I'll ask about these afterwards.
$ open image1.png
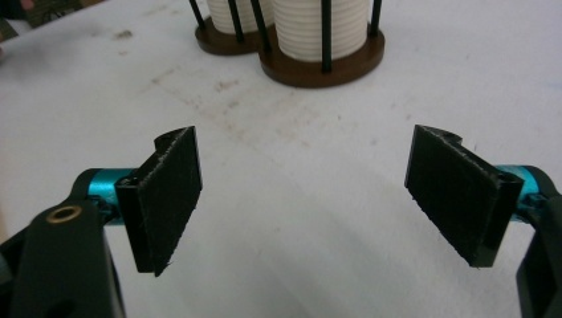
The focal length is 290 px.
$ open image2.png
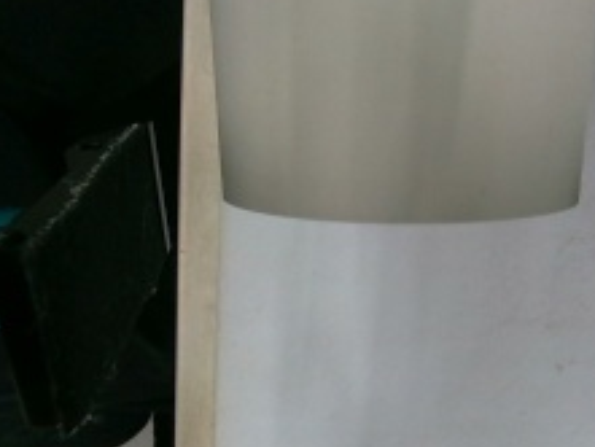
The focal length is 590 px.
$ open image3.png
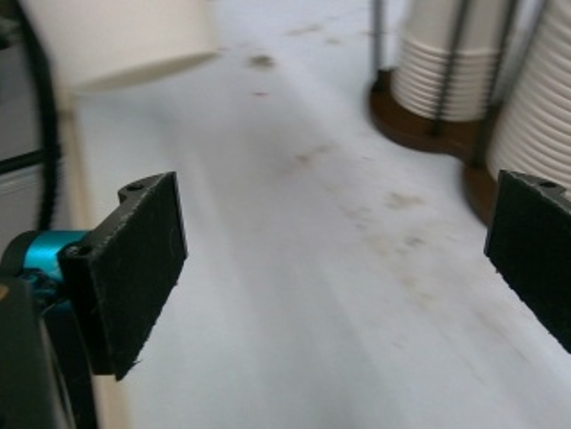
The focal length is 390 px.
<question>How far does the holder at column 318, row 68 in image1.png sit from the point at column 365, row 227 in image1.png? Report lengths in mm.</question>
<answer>131 millimeters.</answer>
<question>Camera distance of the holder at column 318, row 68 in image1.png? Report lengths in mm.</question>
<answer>221 millimeters.</answer>
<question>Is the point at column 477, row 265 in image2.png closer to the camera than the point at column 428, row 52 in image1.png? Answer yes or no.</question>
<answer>Yes.</answer>
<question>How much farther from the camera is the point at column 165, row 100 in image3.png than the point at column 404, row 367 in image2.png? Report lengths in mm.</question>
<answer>133 millimeters.</answer>
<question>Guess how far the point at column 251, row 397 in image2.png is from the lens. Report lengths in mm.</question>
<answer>212 millimeters.</answer>
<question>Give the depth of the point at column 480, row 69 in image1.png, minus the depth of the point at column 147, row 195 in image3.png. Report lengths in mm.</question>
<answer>121 millimeters.</answer>
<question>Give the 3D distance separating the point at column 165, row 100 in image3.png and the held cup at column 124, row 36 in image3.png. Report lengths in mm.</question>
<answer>230 millimeters.</answer>
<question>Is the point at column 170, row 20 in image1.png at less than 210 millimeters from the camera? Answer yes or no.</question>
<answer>No.</answer>
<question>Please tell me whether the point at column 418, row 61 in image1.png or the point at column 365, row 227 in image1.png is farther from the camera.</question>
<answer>The point at column 418, row 61 in image1.png.</answer>
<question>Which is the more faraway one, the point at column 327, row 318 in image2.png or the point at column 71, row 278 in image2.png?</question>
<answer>The point at column 327, row 318 in image2.png.</answer>
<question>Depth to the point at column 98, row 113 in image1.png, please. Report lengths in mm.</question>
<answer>249 millimeters.</answer>
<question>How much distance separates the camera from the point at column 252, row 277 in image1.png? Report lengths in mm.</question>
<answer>134 millimeters.</answer>
